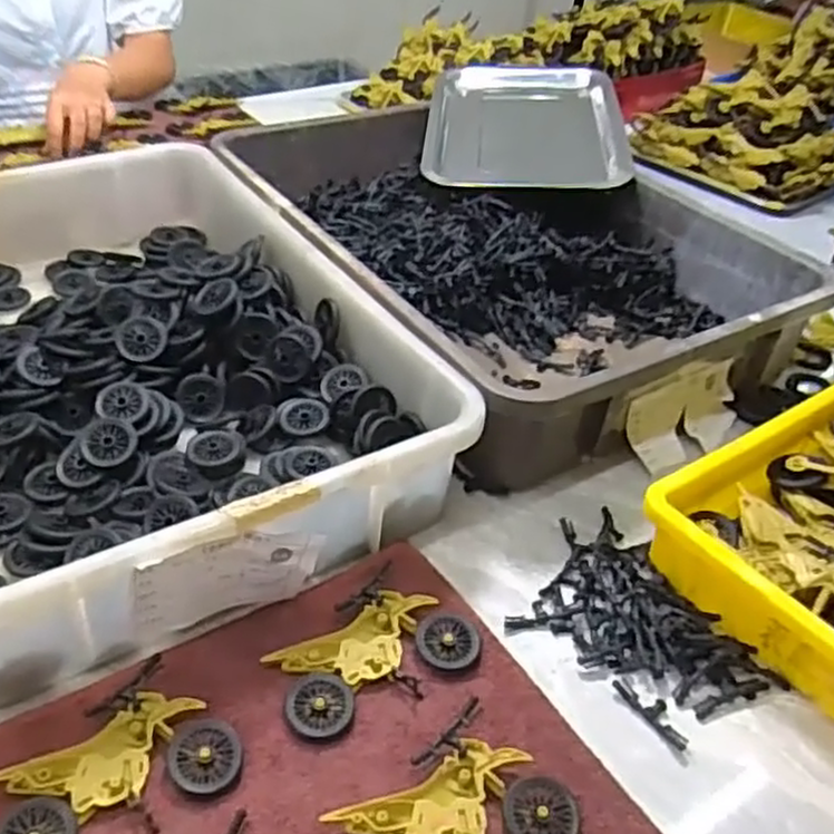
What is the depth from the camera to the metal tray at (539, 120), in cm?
92.0
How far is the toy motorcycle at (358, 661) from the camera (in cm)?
47.3
